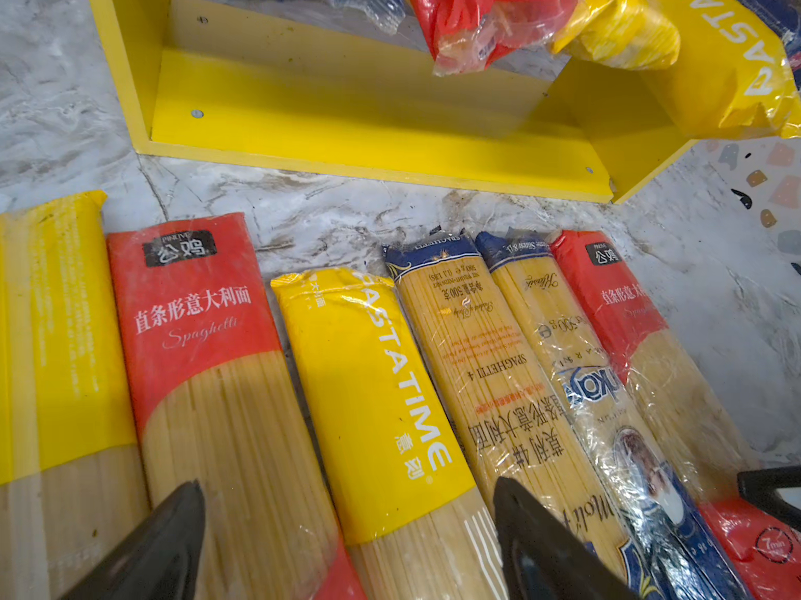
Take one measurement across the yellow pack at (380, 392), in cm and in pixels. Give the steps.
Real size ~ 7.7 cm
Opposite edges: (311, 413), (429, 379)
Size in pixels = sqrt((429 - 311)**2 + (413 - 379)**2) = 123 px
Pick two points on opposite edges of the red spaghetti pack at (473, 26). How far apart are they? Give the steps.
Real size ~ 6.7 cm
Opposite edges: (420, 26), (562, 26)
Size in pixels = 562 - 420 = 142 px
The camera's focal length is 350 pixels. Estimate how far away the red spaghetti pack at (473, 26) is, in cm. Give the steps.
Depth = focal length * real size / size in pixels = 350 * 6.7 / 142 = 16.5 cm
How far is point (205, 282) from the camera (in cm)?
20.0
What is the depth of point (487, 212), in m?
0.35
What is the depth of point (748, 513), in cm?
23.6
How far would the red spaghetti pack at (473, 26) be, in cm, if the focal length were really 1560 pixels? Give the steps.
Depth = focal length * real size / size in pixels = 1560 * 6.7 / 142 = 73.6 cm
